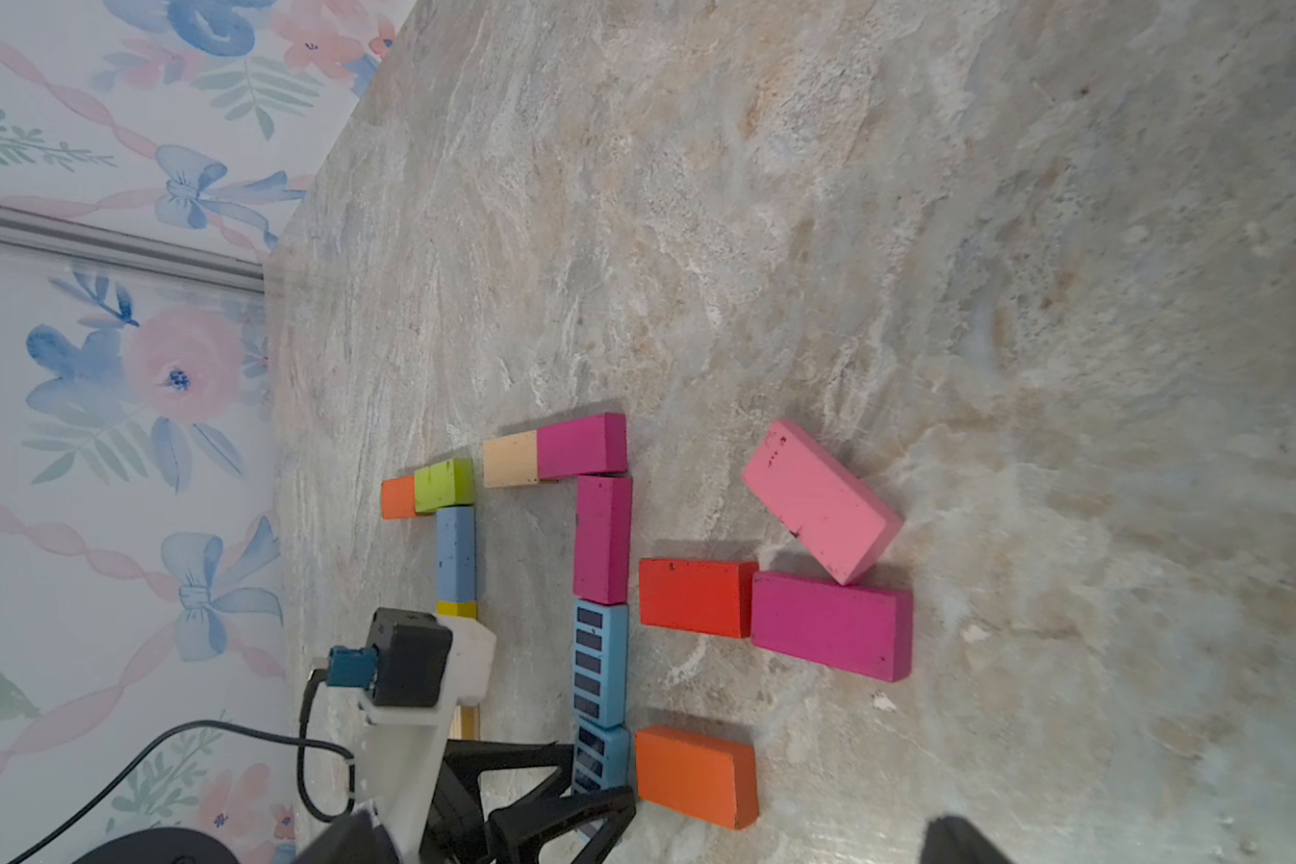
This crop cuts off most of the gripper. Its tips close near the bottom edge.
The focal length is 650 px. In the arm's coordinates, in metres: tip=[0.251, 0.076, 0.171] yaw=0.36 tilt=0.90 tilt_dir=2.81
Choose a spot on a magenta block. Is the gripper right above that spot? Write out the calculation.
Magenta block: at (820, 622)
Going straight down, the gripper lands at: (1017, 675)
Error right in the picture ~ -0.064 m
Error up in the picture ~ 0.011 m
Picture right, in the arm's axes = (cos(yaw), sin(yaw)) = (cos(0.36), sin(0.36)) = (0.936, 0.352)
Picture up, in the arm's axes = (-sin(yaw), cos(yaw)) = (-0.352, 0.936)
Move = error right * picture right + error up * picture up = -0.064 * (0.936, 0.352) + 0.011 * (-0.352, 0.936) = (-0.064, -0.012) m
Target = tip + move = (0.251, 0.076) + (-0.064, -0.012) = (0.187, 0.064) m
Distance to move = sqrt((-0.064)**2 + (-0.012)**2) = 0.065 m
Lined up (within 0.02 m)? 0.065 >= 0.02, so no
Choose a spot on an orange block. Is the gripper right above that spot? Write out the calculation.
Orange block: at (698, 778)
Going straight down, the gripper lands at: (1017, 675)
Error right in the picture ~ -0.128 m
Error up in the picture ~ -0.059 m
Picture right, in the arm's axes = (cos(yaw), sin(yaw)) = (cos(0.36), sin(0.36)) = (0.936, 0.352)
Picture up, in the arm's axes = (-sin(yaw), cos(yaw)) = (-0.352, 0.936)
Move = error right * picture right + error up * picture up = -0.128 * (0.936, 0.352) + (-0.059) * (-0.352, 0.936) = (-0.099, -0.100) m
Target = tip + move = (0.251, 0.076) + (-0.099, -0.100) = (0.152, -0.024) m
Distance to move = sqrt((-0.099)**2 + (-0.100)**2) = 0.141 m
Lined up (within 0.02 m)? 0.141 >= 0.02, so no
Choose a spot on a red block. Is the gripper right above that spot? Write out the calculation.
Red block: at (692, 594)
Going straight down, the gripper lands at: (1017, 675)
Error right in the picture ~ -0.129 m
Error up in the picture ~ 0.018 m
Picture right, in the arm's axes = (cos(yaw), sin(yaw)) = (cos(0.36), sin(0.36)) = (0.936, 0.352)
Picture up, in the arm's axes = (-sin(yaw), cos(yaw)) = (-0.352, 0.936)
Move = error right * picture right + error up * picture up = -0.129 * (0.936, 0.352) + 0.018 * (-0.352, 0.936) = (-0.127, -0.029) m
Target = tip + move = (0.251, 0.076) + (-0.127, -0.029) = (0.124, 0.047) m
Distance to move = sqrt((-0.127)**2 + (-0.029)**2) = 0.130 m
Lined up (within 0.02 m)? 0.130 >= 0.02, so no
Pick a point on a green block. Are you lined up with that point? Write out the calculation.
Green block: at (442, 481)
Going straight down, the gripper lands at: (1017, 675)
Error right in the picture ~ -0.363 m
Error up in the picture ~ 0.075 m
Picture right, in the arm's axes = (cos(yaw), sin(yaw)) = (cos(0.36), sin(0.36)) = (0.936, 0.352)
Picture up, in the arm's axes = (-sin(yaw), cos(yaw)) = (-0.352, 0.936)
Move = error right * picture right + error up * picture up = -0.363 * (0.936, 0.352) + 0.075 * (-0.352, 0.936) = (-0.366, -0.058) m
Target = tip + move = (0.251, 0.076) + (-0.366, -0.058) = (-0.115, 0.018) m
Distance to move = sqrt((-0.366)**2 + (-0.058)**2) = 0.371 m
Lined up (within 0.02 m)? 0.371 >= 0.02, so no
